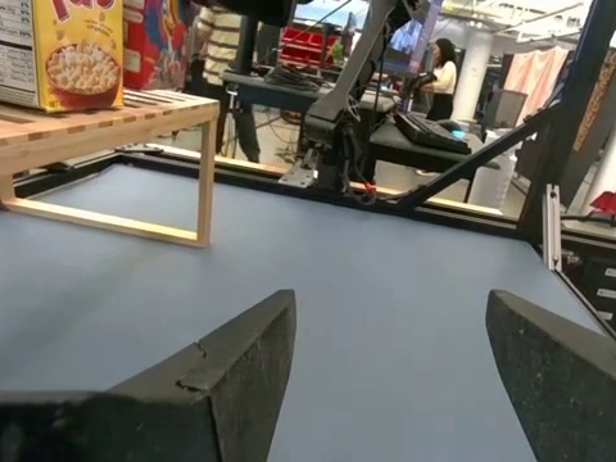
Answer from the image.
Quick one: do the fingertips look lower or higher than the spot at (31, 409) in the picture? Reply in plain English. The fingertips are higher in the picture.
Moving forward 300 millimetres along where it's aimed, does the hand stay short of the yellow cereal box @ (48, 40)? No.
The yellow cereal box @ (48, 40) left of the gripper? Yes.
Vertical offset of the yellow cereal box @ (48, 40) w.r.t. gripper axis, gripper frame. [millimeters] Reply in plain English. In the wrist view, the vertical jog that puts the tool tip in line with the yellow cereal box @ (48, 40) is 79 millimetres up.
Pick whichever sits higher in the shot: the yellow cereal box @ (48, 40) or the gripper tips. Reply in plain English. In the shot, the yellow cereal box @ (48, 40) appears higher than the gripper tips.
